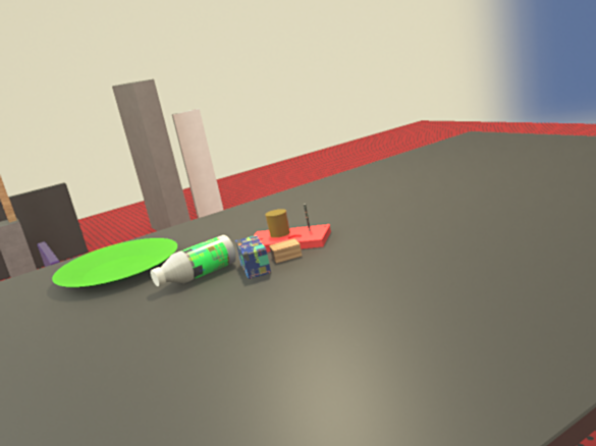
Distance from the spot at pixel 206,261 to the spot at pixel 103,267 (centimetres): 29.6
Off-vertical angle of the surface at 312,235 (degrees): 88
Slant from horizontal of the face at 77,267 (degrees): 21
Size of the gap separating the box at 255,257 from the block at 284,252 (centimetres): 1.7
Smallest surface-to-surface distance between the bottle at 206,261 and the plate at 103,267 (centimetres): 5.6
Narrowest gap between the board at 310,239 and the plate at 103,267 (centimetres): 14.5
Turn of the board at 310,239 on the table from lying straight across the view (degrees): 14
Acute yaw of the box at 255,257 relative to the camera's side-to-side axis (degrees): 76
